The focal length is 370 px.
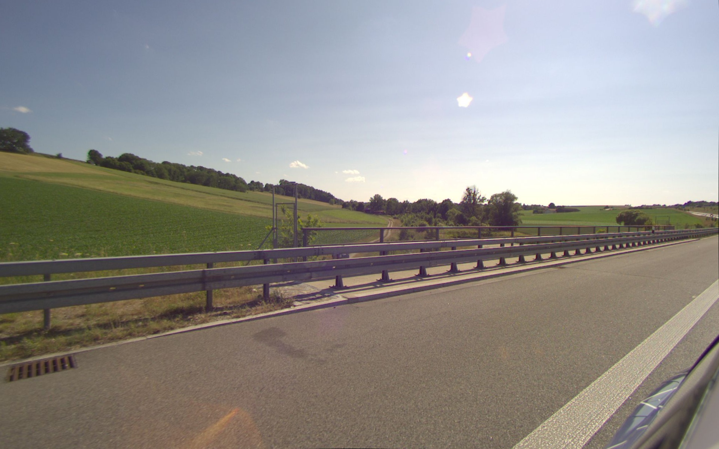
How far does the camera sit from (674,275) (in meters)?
10.4

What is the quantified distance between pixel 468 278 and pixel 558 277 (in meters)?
2.80

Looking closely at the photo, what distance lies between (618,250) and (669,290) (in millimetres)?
11539

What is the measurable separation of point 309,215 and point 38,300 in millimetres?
10036

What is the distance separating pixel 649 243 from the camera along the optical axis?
2396 centimetres

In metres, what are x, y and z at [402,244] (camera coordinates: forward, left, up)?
(8.64, -1.11, -0.53)

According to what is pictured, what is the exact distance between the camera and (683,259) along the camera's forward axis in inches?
585

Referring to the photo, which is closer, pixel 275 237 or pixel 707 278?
pixel 275 237

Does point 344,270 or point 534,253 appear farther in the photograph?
point 534,253

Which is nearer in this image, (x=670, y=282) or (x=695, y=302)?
(x=695, y=302)

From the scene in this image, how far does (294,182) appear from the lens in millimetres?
8559

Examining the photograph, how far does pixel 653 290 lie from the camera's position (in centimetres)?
800

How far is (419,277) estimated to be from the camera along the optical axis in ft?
29.5

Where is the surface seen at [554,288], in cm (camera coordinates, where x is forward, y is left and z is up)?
(833, -446, -147)

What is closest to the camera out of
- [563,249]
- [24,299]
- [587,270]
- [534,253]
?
[24,299]

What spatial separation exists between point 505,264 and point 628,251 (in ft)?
34.9

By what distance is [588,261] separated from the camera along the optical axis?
14010mm

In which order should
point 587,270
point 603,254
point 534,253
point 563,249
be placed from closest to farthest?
point 587,270 → point 534,253 → point 563,249 → point 603,254

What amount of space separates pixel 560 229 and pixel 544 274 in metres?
8.03

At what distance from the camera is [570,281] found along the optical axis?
930 cm

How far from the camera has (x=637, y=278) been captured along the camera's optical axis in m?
9.72

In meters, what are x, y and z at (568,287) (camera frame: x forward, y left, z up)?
(8.42, -4.84, -1.47)

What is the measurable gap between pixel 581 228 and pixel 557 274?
10.2m
